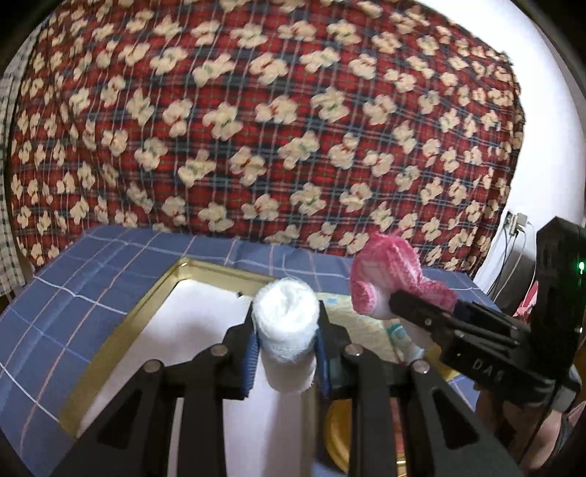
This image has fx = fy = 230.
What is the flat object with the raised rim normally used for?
Holding or carrying things
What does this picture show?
A black gripper holds a white, soft-looking roll above a tray on a blue checked surface, while another black gripper holds a pink cloth nearby.
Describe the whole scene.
A tray with a pale inside and a gold-coloured rim sits on a blue checked cloth, with a dark red checked fabric covered in cream flowers behind it. A black gripper in front holds a white bundle over the tray. On the right, a second black gripper holds a pink cloth above some other items, and part of a person's hand is visible near it.
89 centimetres — is the surface at x=456, y=134 closer than that to the camera?
yes
Tell me the distance from the viewpoint to the red patterned blanket at x=256, y=110. Report lengths in centimeters. A rough figure will do. Number only.
36
How far into the scene is the gold-rimmed tray at x=121, y=330, counting from the camera? Report lengths in centimeters. A rough figure will do. Number only.
17
